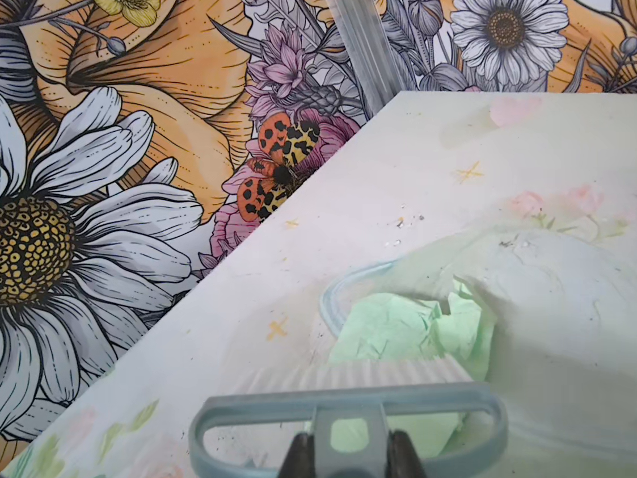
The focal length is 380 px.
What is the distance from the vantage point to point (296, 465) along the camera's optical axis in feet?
0.250

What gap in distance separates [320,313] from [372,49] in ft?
1.207

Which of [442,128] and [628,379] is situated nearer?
[628,379]

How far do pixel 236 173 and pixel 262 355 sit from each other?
0.785ft

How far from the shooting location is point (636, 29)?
0.948 ft

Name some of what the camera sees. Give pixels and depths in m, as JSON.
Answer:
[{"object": "pale green wad", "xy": [407, 330], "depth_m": 0.258}]

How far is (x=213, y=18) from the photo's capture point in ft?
1.387

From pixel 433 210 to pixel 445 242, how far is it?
0.041 meters

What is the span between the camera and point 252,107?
472 mm

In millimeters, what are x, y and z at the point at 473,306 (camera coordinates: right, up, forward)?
(95, -38, 223)

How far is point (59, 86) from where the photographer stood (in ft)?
1.221

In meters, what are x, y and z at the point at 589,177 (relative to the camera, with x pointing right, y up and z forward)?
(0.205, 0.043, 0.270)

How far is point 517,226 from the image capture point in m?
0.274

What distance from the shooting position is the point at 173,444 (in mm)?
304

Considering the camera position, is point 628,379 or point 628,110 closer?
point 628,379

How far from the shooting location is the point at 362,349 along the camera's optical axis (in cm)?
26.9

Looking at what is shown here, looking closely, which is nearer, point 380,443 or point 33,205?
point 380,443

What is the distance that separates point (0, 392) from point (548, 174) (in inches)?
21.63
